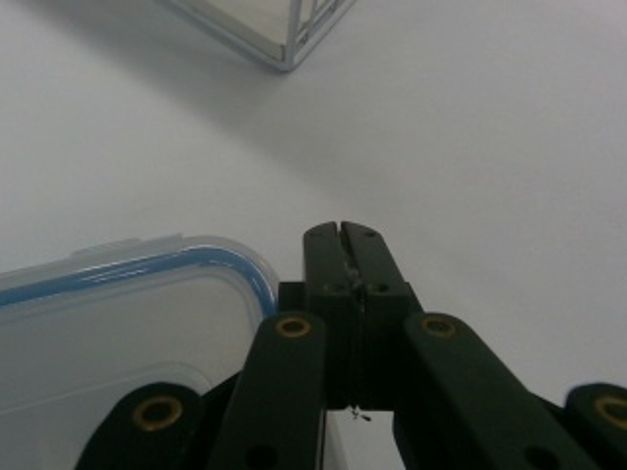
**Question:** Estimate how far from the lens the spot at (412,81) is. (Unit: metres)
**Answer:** 0.213

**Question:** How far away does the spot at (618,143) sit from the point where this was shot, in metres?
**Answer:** 0.219

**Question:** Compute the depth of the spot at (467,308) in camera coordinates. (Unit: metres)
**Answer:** 0.183

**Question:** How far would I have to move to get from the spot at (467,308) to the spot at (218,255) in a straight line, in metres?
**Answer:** 0.107

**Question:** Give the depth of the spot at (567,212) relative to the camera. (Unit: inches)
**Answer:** 8.0

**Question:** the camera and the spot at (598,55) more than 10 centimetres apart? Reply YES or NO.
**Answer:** YES.

